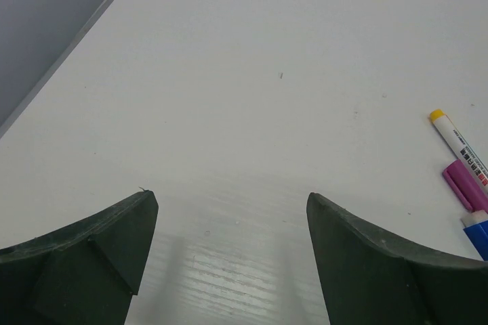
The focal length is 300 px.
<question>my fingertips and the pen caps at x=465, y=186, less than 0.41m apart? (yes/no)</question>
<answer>Yes.</answer>
